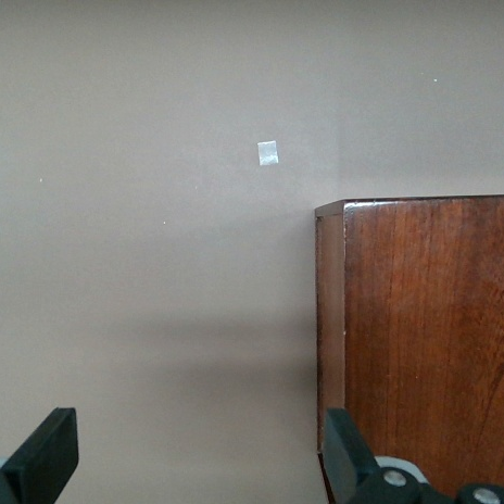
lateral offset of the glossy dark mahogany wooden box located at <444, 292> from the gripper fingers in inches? right by 7.5
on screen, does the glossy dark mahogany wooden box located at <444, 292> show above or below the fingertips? above
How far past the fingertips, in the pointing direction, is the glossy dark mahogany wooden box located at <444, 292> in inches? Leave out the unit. 7.4
